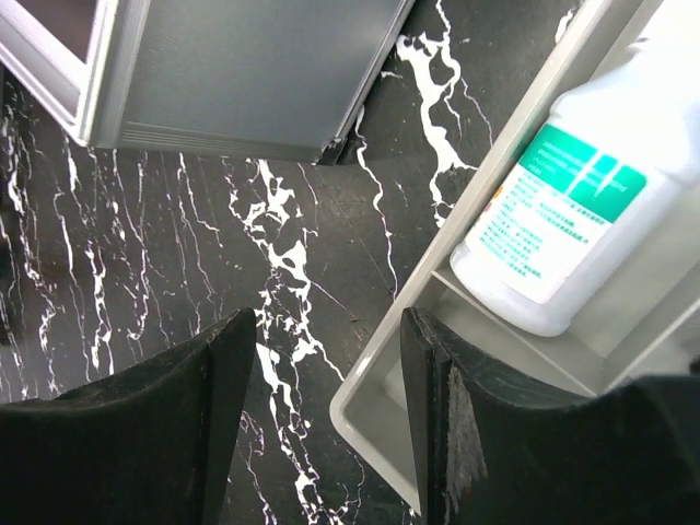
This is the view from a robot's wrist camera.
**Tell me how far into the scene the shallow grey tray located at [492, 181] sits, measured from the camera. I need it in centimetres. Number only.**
14

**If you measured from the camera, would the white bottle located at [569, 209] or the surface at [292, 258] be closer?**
white bottle located at [569, 209]

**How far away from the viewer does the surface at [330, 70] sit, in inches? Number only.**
7

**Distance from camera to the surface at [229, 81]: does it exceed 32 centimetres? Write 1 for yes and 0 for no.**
0

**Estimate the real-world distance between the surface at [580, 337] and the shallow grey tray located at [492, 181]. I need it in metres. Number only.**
0.07

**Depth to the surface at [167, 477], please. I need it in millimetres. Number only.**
73

